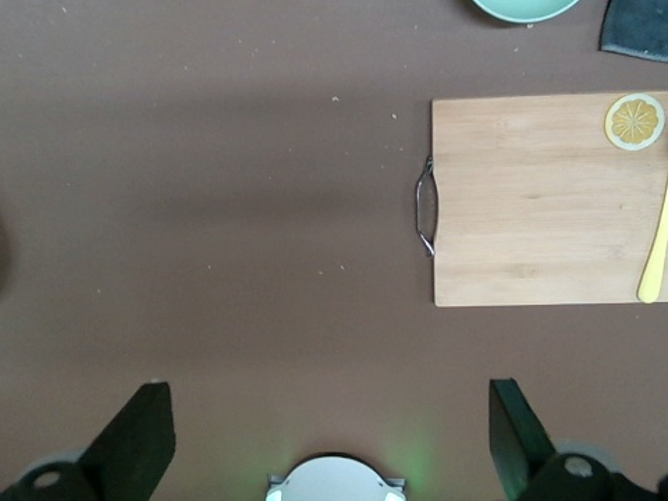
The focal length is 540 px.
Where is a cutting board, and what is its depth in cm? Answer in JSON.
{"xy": [549, 210], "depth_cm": 58.0}
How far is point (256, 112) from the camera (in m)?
0.569
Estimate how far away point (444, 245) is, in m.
0.599
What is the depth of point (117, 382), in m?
0.684
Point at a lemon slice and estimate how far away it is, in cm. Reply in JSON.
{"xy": [635, 120], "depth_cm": 54.4}
